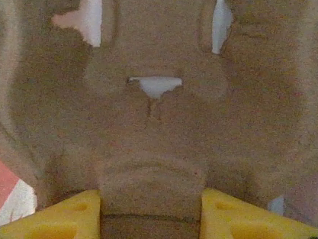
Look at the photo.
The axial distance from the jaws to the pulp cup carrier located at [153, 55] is 1.2 in.
